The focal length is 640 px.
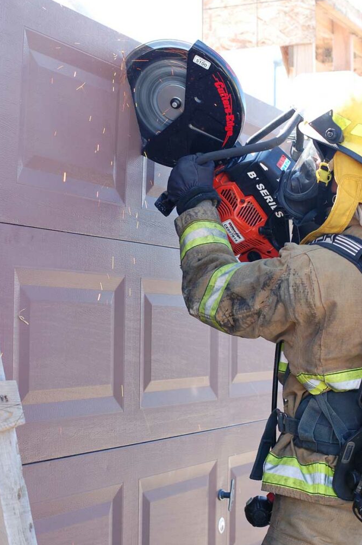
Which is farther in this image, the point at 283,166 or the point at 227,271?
the point at 283,166

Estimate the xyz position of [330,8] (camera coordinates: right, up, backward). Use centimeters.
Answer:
(118, 208, -501)

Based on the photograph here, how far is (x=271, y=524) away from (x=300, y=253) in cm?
91

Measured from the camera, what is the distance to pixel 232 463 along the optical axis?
3.11 metres

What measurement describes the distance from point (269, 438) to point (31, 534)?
904 mm

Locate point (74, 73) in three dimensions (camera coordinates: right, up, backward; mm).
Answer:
(-399, 748, -2394)

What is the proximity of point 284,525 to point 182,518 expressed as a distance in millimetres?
857

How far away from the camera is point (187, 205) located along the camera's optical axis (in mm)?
2189

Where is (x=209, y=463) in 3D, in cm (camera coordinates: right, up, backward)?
(13, -89, -296)

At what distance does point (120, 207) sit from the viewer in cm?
256

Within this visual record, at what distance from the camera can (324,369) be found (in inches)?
76.0

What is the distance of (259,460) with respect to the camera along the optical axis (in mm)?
2178

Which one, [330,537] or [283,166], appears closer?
[330,537]

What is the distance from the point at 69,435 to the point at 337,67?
4665mm

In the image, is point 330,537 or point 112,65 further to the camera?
point 112,65

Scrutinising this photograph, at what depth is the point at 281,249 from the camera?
1.99 metres

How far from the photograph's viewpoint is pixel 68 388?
7.57 ft

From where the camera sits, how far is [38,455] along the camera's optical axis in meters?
2.19

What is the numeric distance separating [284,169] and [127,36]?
0.85m

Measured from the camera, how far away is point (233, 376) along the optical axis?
3.15 meters

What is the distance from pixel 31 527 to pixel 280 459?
0.84 metres
